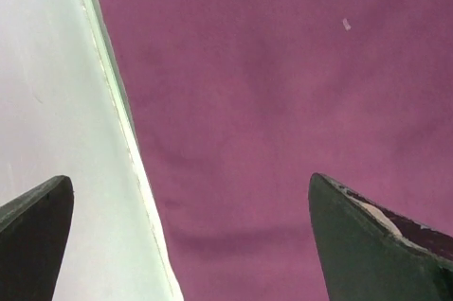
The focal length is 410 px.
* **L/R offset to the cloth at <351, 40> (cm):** right: 10.3
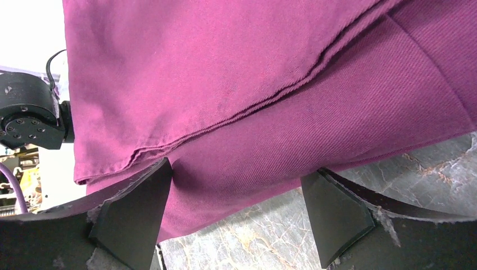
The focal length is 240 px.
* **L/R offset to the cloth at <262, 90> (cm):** right: 1.3
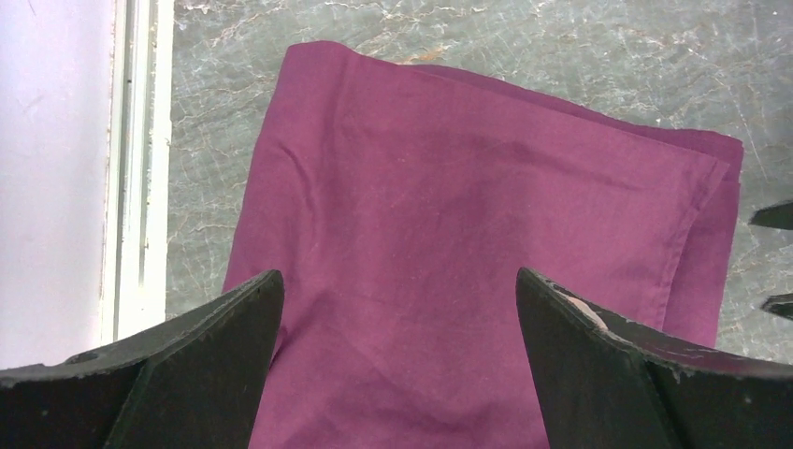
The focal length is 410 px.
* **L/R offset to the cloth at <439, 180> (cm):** right: 3.0
